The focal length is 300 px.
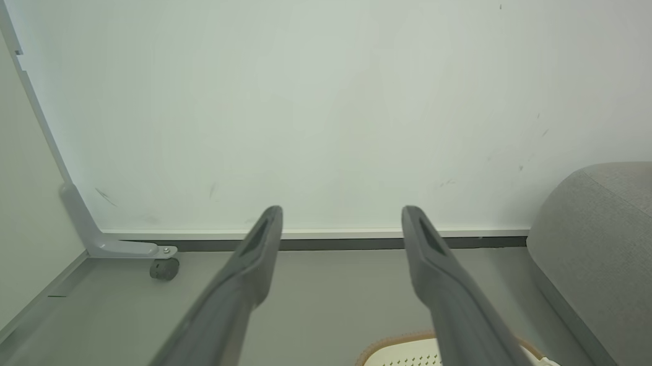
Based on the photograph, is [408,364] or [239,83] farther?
[239,83]

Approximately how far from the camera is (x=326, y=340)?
0.59 m

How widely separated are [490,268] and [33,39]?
44.85 inches

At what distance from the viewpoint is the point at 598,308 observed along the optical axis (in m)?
0.46

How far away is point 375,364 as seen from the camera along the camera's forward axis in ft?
1.43

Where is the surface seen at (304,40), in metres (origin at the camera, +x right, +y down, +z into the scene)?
(-0.039, -0.277, 0.598)

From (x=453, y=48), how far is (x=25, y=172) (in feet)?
2.84

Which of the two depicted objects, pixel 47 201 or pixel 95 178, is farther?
pixel 95 178

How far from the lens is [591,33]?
57.8 cm

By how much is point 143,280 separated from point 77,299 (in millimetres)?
141

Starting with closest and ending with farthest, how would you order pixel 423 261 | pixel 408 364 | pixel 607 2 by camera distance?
pixel 423 261
pixel 408 364
pixel 607 2

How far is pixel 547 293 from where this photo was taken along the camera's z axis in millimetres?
607

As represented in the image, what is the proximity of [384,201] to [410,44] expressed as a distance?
35.7 cm

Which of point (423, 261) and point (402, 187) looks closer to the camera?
point (423, 261)

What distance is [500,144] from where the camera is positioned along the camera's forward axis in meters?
0.69

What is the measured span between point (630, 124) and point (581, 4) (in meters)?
0.33

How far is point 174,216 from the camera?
2.534 feet

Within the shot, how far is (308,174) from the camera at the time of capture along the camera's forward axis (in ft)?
2.37

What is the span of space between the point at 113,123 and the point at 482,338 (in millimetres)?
800

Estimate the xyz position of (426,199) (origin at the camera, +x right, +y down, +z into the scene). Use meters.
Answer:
(0.259, 0.041, 0.750)

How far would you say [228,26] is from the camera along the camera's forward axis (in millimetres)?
588

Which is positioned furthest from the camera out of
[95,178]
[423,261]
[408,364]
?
[95,178]

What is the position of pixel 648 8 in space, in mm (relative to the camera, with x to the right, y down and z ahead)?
(655, -360, 551)
